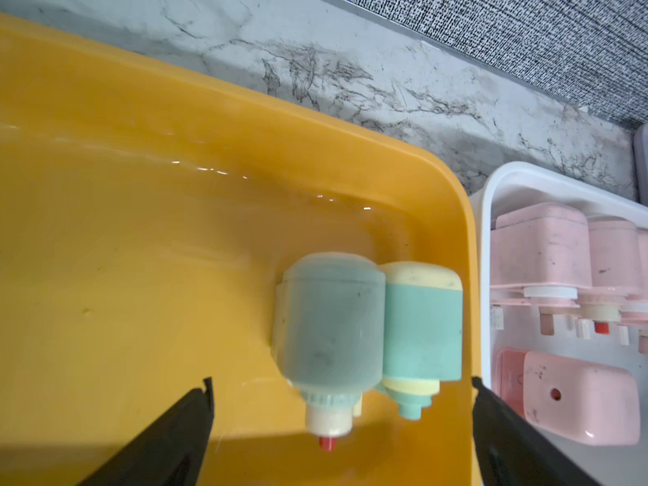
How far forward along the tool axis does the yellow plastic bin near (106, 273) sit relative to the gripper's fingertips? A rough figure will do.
Approx. 3 in.
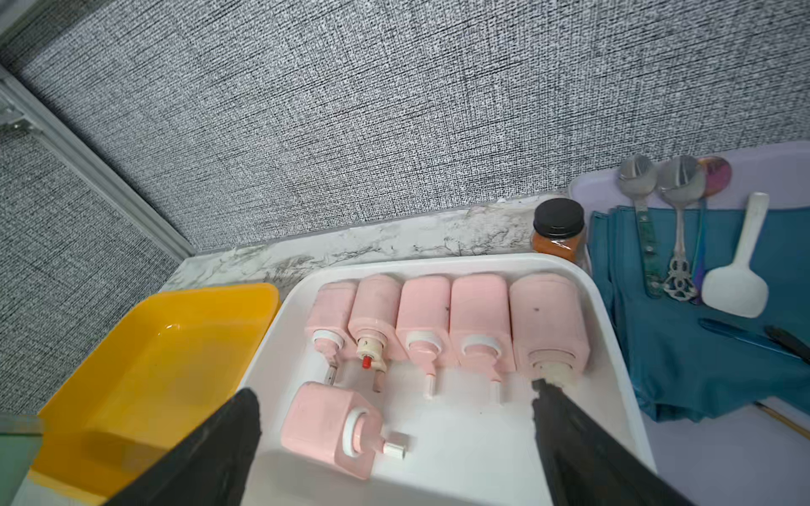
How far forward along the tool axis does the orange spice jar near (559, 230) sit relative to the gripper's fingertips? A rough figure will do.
Approx. 7 in.
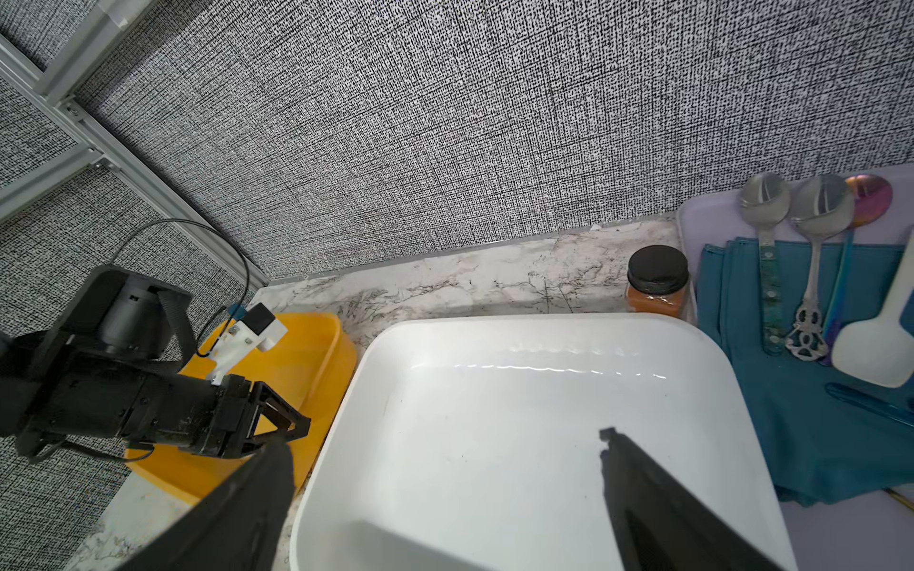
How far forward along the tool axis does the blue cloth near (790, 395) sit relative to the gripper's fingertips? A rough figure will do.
Approx. 5 in.
